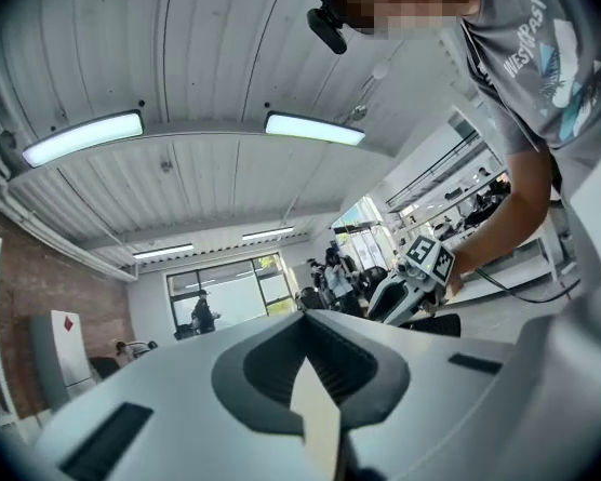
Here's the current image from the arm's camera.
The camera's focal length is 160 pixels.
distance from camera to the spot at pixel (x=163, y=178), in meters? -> Approximately 1.697 m.
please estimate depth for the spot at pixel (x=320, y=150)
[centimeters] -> Its depth is about 221.6 cm.
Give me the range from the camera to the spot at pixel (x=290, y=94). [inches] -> Around 51.6 in.
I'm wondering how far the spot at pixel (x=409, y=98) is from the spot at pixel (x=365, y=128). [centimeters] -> The distance is about 79.6 cm.
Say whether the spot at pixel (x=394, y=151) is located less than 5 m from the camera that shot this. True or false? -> true
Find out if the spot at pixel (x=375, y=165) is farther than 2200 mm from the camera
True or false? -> true
